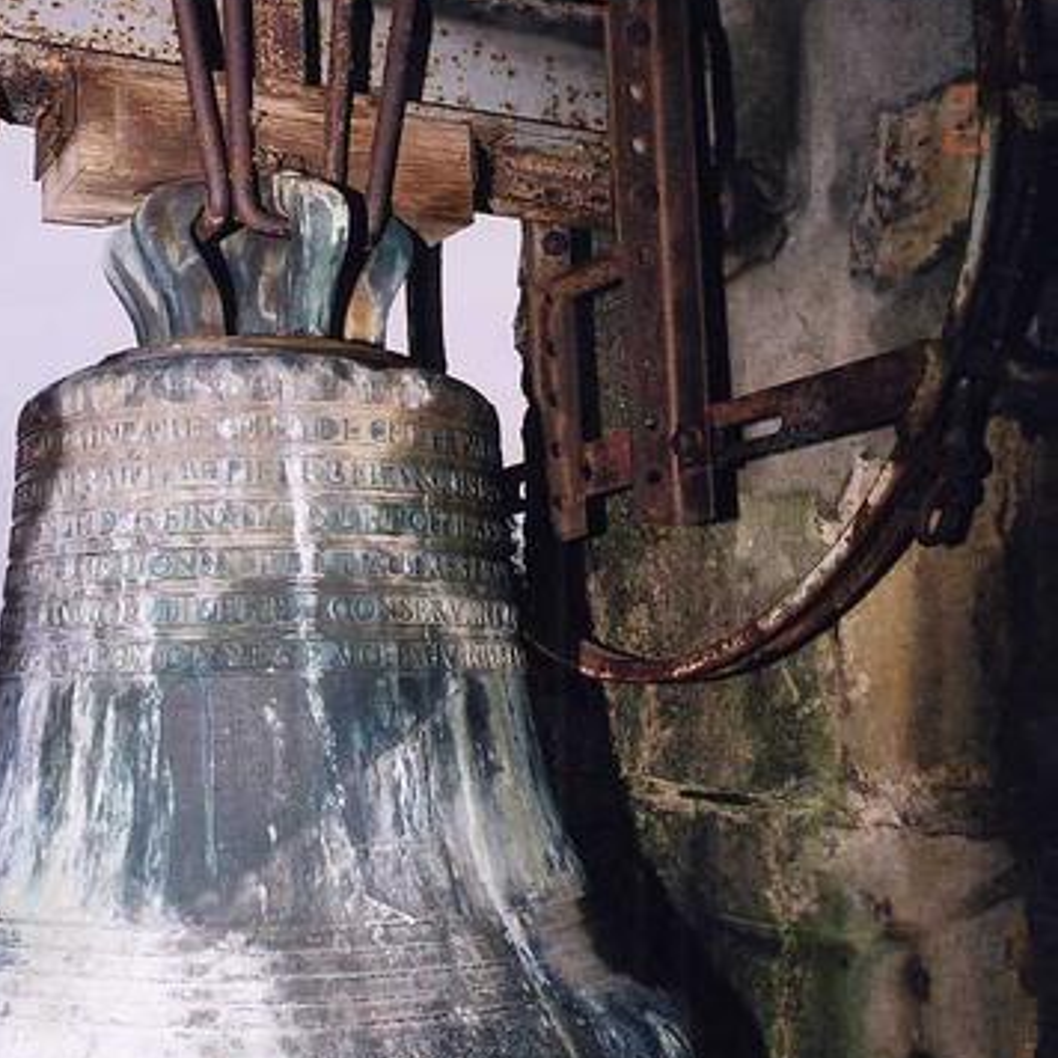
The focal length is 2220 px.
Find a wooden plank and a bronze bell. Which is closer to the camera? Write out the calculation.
Wooden plank: pixel (161, 147), depth: about 171.6 cm
Bronze bell: pixel (251, 809), depth: about 151.2 cm
Depths: 151.2 < 171.6
Closer: bronze bell
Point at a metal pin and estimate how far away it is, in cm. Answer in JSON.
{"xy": [197, 69], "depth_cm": 163.9}
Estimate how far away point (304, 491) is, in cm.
156.7
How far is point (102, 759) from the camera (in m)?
1.55
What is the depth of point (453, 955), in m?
1.50
